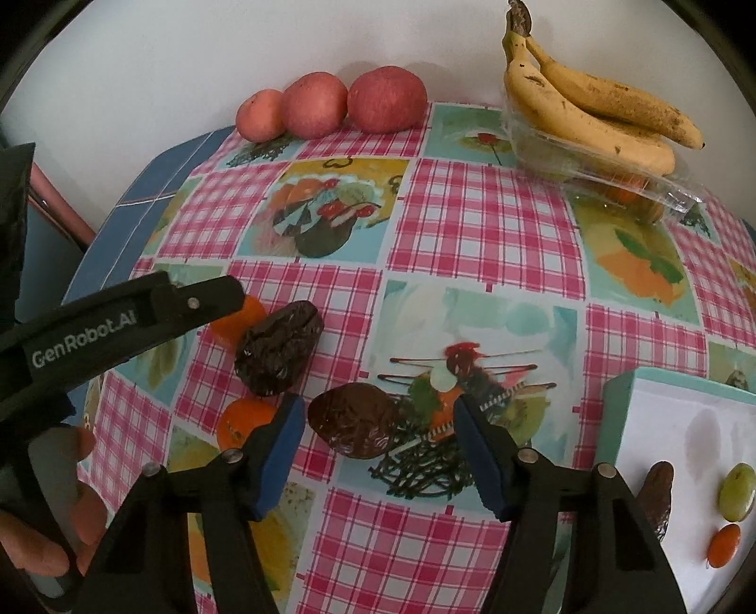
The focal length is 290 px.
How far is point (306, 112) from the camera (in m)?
0.225
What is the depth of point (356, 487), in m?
0.129
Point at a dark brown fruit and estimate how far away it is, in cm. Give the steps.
Pixel: (274, 350)
Edges: (262, 320), (300, 376)
Size in the image = √((300 − 262)² + (376 − 320)²) = 68 px
Actual size ≈ 3.5 cm
Depth = focal length × actual size / size in the image = 290 × 3.5 / 68 = 14.9 cm
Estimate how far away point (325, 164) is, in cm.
23.0
